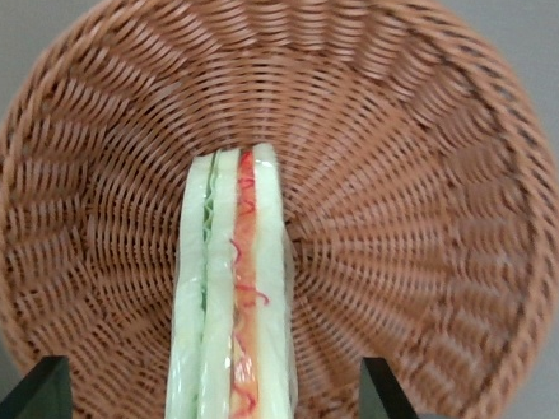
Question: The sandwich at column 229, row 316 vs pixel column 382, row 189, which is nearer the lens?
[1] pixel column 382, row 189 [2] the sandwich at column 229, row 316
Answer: 2

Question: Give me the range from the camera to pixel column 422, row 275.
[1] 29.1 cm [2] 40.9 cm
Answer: 1

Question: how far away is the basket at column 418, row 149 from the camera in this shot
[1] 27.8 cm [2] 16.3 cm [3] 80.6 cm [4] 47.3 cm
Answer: 1

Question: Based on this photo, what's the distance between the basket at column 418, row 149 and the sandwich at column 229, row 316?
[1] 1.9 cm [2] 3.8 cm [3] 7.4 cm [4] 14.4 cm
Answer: 4

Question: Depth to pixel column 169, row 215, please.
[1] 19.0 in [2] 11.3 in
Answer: 2

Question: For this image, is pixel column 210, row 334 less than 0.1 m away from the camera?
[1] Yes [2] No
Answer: 2

